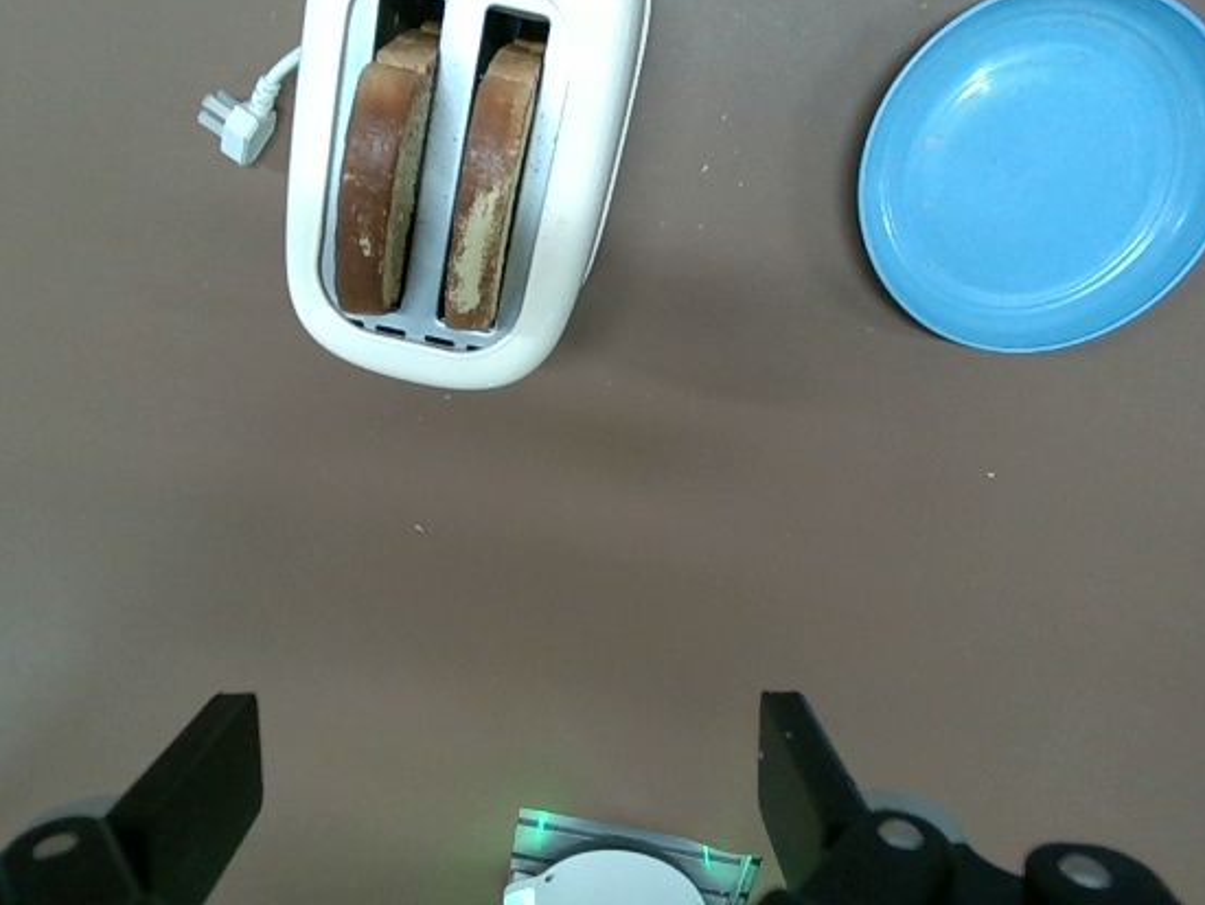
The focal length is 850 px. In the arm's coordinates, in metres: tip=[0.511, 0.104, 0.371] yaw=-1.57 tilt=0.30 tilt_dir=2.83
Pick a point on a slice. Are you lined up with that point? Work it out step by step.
Slice: pixel (502, 115)
Spot straight below the gripper: (605, 261)
Gap right in the image ≈ -0.026 m
Gap up in the image ≈ 0.098 m
Image right, in the arm's axes = (cos(yaw), sin(yaw)) = (cos(-1.57), sin(-1.57)) = (0.001, -1.000)
Image up, in the arm's axes = (-sin(yaw), cos(yaw)) = (1.000, 0.001)
Move = gap right × image right + gap up × image up = -0.026 × (0.001, -1.000) + 0.098 × (1.000, 0.001) = (0.098, 0.026) m
Target = tip + move = (0.511, 0.104) + (0.098, 0.026) = (0.609, 0.130) m
Length of the move = √(0.098² + 0.026²) = 0.101 m
Lined up (within 0.02 m)? 0.101 ≥ 0.02, so no
